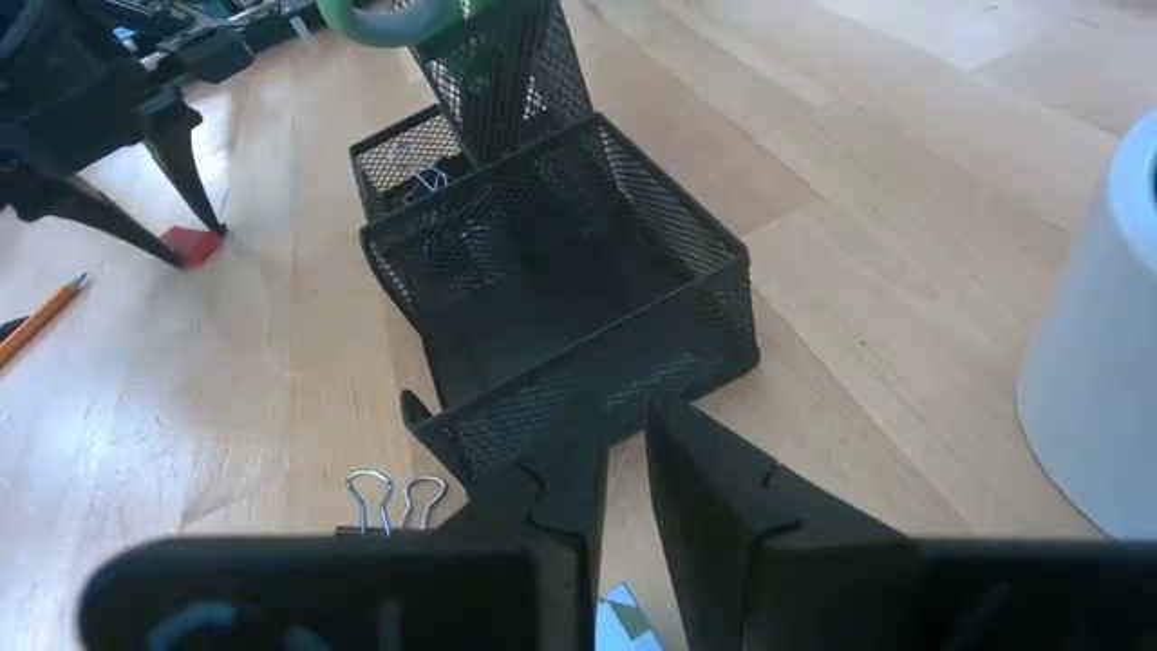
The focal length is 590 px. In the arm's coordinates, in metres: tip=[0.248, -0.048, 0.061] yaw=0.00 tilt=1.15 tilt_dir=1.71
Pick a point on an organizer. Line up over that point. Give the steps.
Organizer: at (561, 270)
Going straight down, the gripper lands at: (695, 574)
Error right in the image ≈ -0.039 m
Error up in the image ≈ 0.130 m
Image right, in the arm's axes = (cos(yaw), sin(yaw)) = (cos(0.00), sin(0.00)) = (1.000, 0.000)
Image up, in the arm's axes = (-sin(yaw), cos(yaw)) = (0.000, 1.000)
Move = error right * image right + error up * image up = -0.039 * (1.000, 0.000) + 0.130 * (0.000, 1.000) = (-0.039, 0.130) m
Target = tip + move = (0.248, -0.048) + (-0.039, 0.130) = (0.209, 0.082) m
Length of the move = sqrt((-0.039)^2 + 0.130^2) = 0.136 m
Lined up before the move (within 0.02 m)? 0.136 >= 0.02, so no
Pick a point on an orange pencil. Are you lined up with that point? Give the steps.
Orange pencil: at (49, 310)
Going straight down, the gripper lands at: (695, 574)
Error right in the image ≈ -0.374 m
Error up in the image ≈ 0.195 m
Image right, in the arm's axes = (cos(yaw), sin(yaw)) = (cos(0.00), sin(0.00)) = (1.000, 0.000)
Image up, in the arm's axes = (-sin(yaw), cos(yaw)) = (0.000, 1.000)
Move = error right * image right + error up * image up = -0.374 * (1.000, 0.000) + 0.195 * (0.000, 1.000) = (-0.374, 0.195) m
Target = tip + move = (0.248, -0.048) + (-0.374, 0.195) = (-0.126, 0.147) m
Length of the move = sqrt((-0.374)^2 + 0.195^2) = 0.422 m
Lined up (within 0.02 m)? 0.422 >= 0.02, so no
